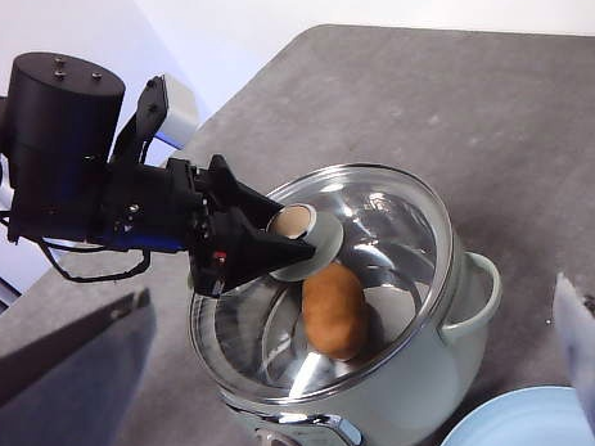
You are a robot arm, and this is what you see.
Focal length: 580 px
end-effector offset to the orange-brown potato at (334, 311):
Left by 21 mm / down by 201 mm / forward by 307 mm.
